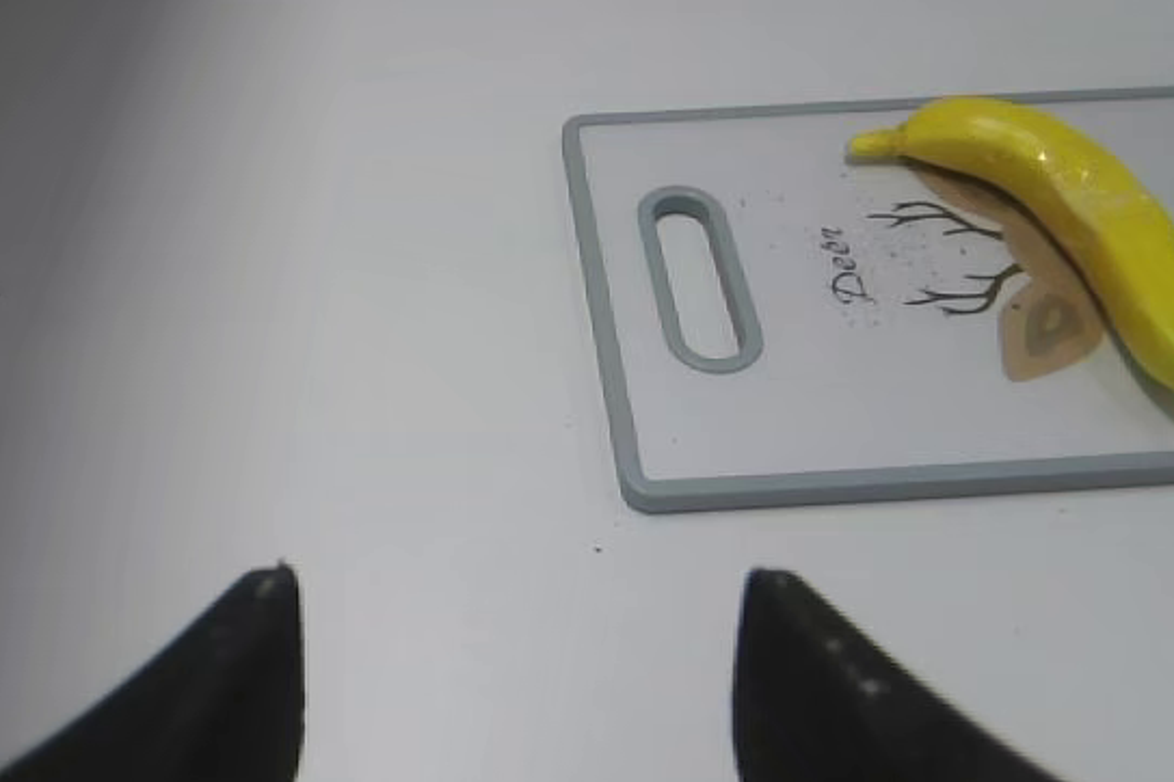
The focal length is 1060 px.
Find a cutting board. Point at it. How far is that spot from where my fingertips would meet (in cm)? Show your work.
Where the fingertips would meet: at (517, 653), depth ≈ 12.0 cm
Cutting board: at (826, 331), depth ≈ 44.1 cm
Ahead = object depth − fingertip depth = 44.1 − 12.0 = 32.1 cm
Right of the fingertips ≈ 13.4 cm
Down from the fingertips ≈ -4.7 cm
Total distance = √(ahead² + right² + down²) = √(32.1² + 13.4² + (-4.7)²) = 35.1 cm
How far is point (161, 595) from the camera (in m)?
0.369
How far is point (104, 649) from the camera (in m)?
0.356
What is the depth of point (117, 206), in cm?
49.8
